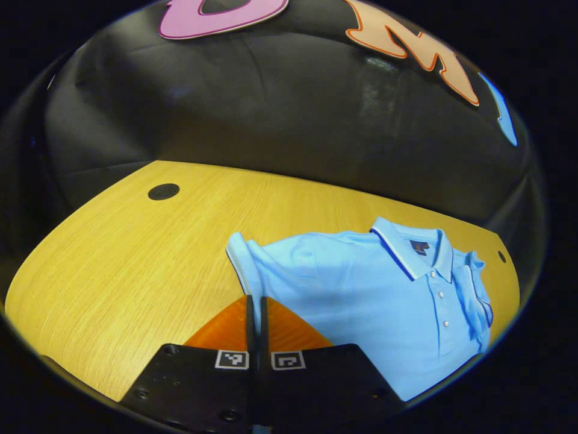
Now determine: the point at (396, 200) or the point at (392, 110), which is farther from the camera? the point at (396, 200)
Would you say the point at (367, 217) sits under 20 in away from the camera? yes
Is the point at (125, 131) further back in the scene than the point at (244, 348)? yes
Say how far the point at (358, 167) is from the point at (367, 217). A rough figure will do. 4 in
